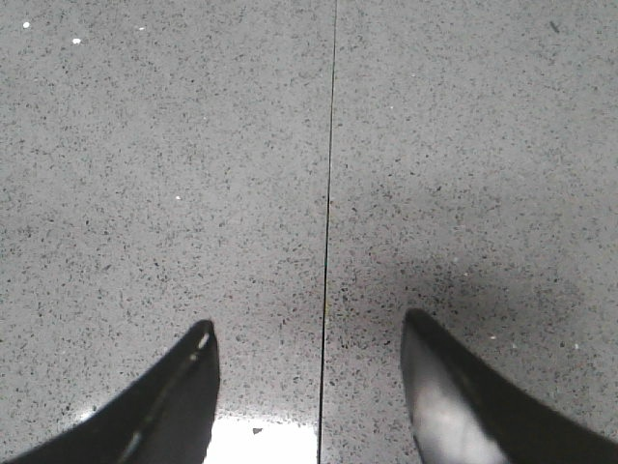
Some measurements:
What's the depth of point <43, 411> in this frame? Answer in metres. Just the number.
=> 0.315
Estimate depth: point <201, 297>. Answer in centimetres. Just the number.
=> 32.9
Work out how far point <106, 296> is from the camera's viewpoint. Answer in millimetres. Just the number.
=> 332
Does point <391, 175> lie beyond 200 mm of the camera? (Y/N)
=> Y.
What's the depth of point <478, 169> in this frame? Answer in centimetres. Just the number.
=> 34.5
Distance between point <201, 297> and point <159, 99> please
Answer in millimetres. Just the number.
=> 157
